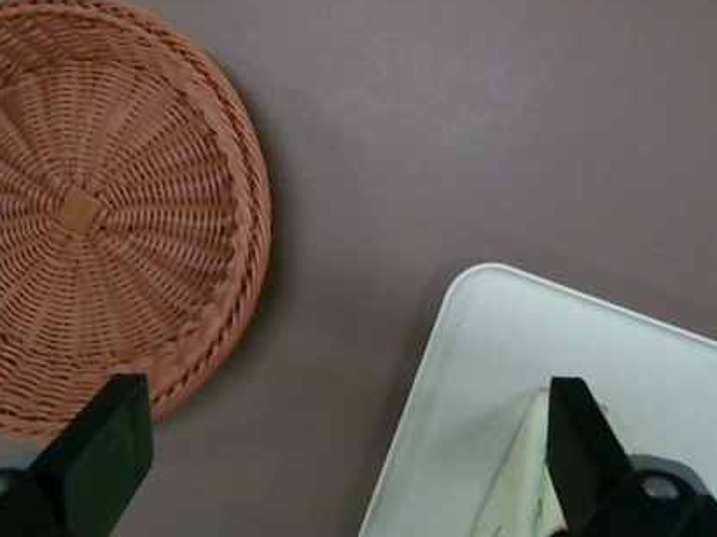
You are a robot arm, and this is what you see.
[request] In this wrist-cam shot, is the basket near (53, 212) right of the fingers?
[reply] no
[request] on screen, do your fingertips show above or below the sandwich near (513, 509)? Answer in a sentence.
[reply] The fingertips appear above the sandwich near (513, 509) in the image.
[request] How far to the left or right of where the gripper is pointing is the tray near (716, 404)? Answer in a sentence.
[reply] The left-right offset of the tray near (716, 404) with respect to the end effector is 0.224m right.
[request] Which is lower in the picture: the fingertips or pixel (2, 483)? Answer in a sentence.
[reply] In the picture, pixel (2, 483) appears lower than the fingertips.
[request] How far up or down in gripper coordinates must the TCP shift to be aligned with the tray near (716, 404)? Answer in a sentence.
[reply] The TCP, moving up or down in the gripper's frame to center on the tray near (716, 404), needs to go 0.155m down.
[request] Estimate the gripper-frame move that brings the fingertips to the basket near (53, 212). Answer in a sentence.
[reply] The hand-frame displacement from the fingertips to the basket near (53, 212) is 0.234m left, 0.031m down and 0.313m forward.
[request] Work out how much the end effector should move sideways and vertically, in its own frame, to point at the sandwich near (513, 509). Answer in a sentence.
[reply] Aligning the claw with the sandwich near (513, 509) in the end effector's frame takes 0.083m right and 0.209m down.
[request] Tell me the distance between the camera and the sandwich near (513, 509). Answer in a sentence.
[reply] The sandwich near (513, 509) is at a depth of 0.433m.
